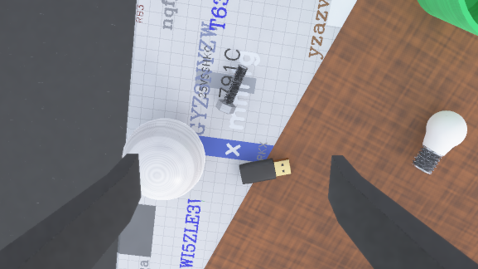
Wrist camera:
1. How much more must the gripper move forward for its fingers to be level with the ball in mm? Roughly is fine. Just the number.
105
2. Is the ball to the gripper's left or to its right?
left
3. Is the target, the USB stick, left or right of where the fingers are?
right
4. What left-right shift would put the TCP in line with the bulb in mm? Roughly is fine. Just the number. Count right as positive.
146
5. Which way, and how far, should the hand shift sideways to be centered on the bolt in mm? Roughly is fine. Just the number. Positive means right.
-3
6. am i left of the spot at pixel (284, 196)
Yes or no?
yes
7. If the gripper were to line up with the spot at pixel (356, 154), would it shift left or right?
right
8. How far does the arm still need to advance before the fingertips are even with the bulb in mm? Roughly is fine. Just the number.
137
